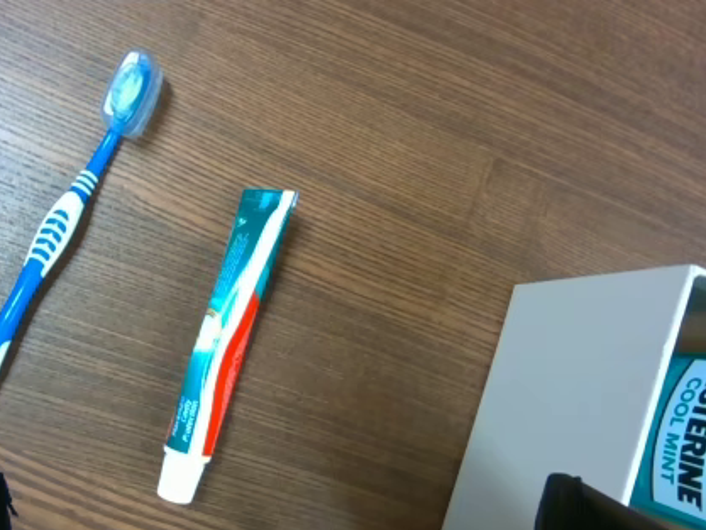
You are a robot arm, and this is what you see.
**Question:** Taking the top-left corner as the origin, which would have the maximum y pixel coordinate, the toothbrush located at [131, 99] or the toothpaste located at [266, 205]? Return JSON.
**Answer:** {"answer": "the toothpaste"}

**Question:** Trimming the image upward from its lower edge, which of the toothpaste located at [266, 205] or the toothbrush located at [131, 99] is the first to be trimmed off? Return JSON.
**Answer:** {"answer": "the toothpaste"}

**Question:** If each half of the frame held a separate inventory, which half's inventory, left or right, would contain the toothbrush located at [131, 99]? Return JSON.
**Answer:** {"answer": "left"}

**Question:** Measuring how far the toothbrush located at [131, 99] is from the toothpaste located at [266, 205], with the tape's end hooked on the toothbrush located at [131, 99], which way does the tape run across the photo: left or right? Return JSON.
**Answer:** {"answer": "right"}

